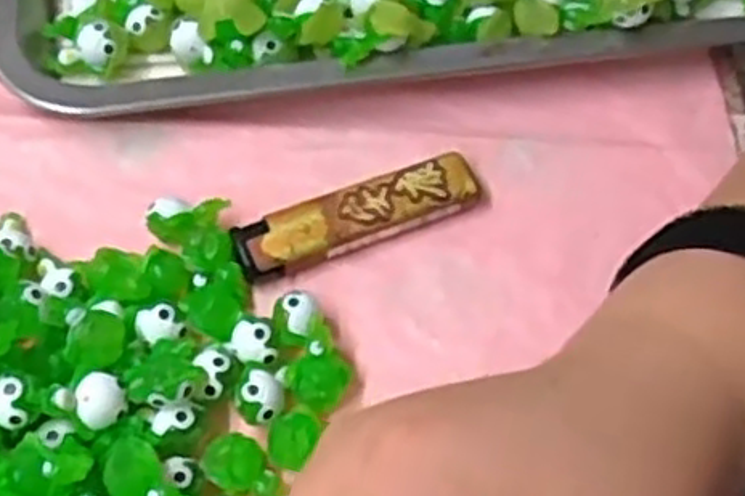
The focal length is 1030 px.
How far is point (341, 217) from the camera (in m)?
0.32
